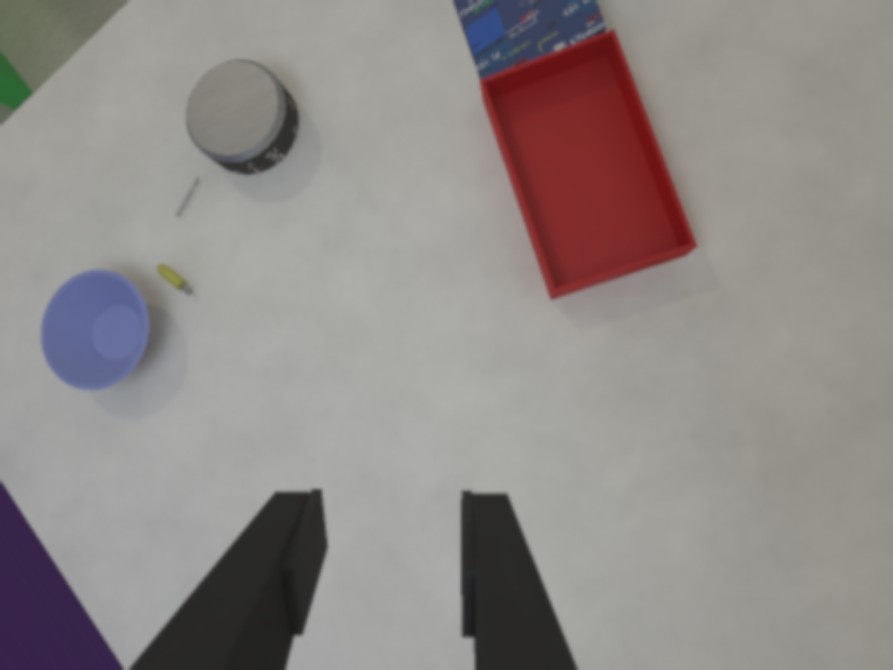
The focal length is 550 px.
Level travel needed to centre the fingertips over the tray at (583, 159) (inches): 7.6
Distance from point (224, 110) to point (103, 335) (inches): 8.4
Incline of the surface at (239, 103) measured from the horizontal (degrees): 0
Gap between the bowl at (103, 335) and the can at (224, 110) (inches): 4.6
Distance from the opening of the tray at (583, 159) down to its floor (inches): 1.0
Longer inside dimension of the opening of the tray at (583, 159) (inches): 6.5
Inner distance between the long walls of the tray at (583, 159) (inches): 3.8
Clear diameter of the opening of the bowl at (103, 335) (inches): 3.5
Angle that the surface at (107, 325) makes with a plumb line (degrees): 90
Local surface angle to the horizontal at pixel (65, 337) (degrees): 49
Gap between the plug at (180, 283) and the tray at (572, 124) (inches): 10.8
